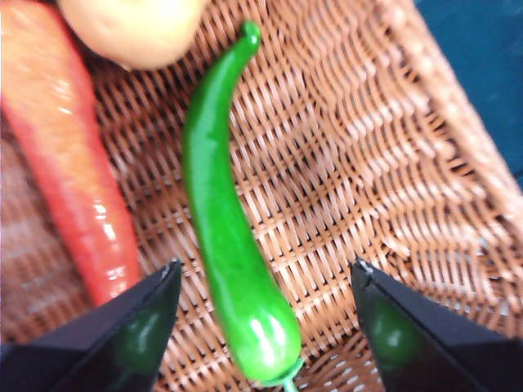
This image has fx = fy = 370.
How far from the tips of my gripper is the red vegetable seen at <69, 163>?
Approximately 3.6 inches.
Give me the range from the camera to the pepper seen at <225, 237>.
That's 6.1 inches.
State the lateral offset of the pepper seen at <225, 237> with respect to the gripper tips.
It's 0.7 inches to the left.
What forward advance puts the fingertips level with the yellow fruit seen at <135, 28>?
1.9 inches.
Work out how far left or right the yellow fruit seen at <135, 28> is from the claw.
Estimate: 2.1 inches to the left.
